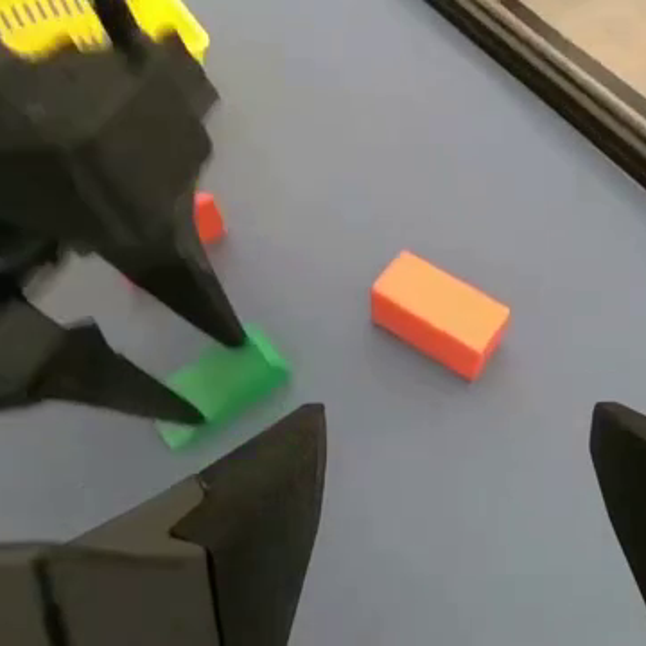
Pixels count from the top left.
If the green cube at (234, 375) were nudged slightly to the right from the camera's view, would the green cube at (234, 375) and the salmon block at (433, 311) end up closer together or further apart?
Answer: closer together
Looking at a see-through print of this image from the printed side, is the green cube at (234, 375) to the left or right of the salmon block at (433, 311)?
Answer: left
